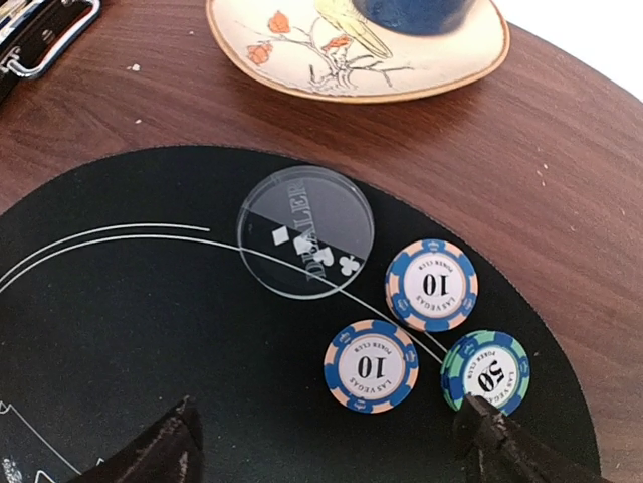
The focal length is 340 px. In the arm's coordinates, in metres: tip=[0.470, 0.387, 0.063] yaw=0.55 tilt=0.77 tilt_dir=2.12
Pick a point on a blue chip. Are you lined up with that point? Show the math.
Blue chip: pixel (372, 367)
Going straight down, the gripper lands at: (331, 405)
Offset right in the image ≈ 0.017 m
Offset up in the image ≈ 0.015 m
Image right, in the arm's axes = (cos(yaw), sin(yaw)) = (cos(0.55), sin(0.55)) = (0.853, 0.523)
Image up, in the arm's axes = (-sin(yaw), cos(yaw)) = (-0.523, 0.853)
Move = offset right * image right + offset up * image up = 0.017 * (0.853, 0.523) + 0.015 * (-0.523, 0.853) = (0.007, 0.022) m
Target = tip + move = (0.470, 0.387) + (0.007, 0.022) = (0.477, 0.409) m
Distance to move = sqrt(0.007^2 + 0.022^2) = 0.023 m
Lined up (within 0.02 m)? 0.023 >= 0.02, so no
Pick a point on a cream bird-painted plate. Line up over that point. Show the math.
Cream bird-painted plate: pixel (279, 40)
Going straight down, the gripper lands at: (331, 405)
Offset right in the image ≈ -0.029 m
Offset up in the image ≈ 0.197 m
Image right, in the arm's axes = (cos(yaw), sin(yaw)) = (cos(0.55), sin(0.55)) = (0.853, 0.523)
Image up, in the arm's axes = (-sin(yaw), cos(yaw)) = (-0.523, 0.853)
Move = offset right * image right + offset up * image up = -0.029 * (0.853, 0.523) + 0.197 * (-0.523, 0.853) = (-0.128, 0.153) m
Target = tip + move = (0.470, 0.387) + (-0.128, 0.153) = (0.342, 0.540) m
Distance to move = sqrt((-0.128)^2 + 0.153^2) = 0.199 m
Lined up already (within 0.02 m)? 0.199 >= 0.02, so no
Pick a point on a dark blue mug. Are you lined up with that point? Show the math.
Dark blue mug: pixel (414, 17)
Going straight down, the gripper lands at: (331, 405)
Offset right in the image ≈ 0.052 m
Offset up in the image ≈ 0.200 m
Image right, in the arm's axes = (cos(yaw), sin(yaw)) = (cos(0.55), sin(0.55)) = (0.853, 0.523)
Image up, in the arm's axes = (-sin(yaw), cos(yaw)) = (-0.523, 0.853)
Move = offset right * image right + offset up * image up = 0.052 * (0.853, 0.523) + 0.200 * (-0.523, 0.853) = (-0.060, 0.198) m
Target = tip + move = (0.470, 0.387) + (-0.060, 0.198) = (0.410, 0.585) m
Distance to move = sqrt((-0.060)^2 + 0.198^2) = 0.207 m
Lined up (within 0.02 m)? 0.207 >= 0.02, so no
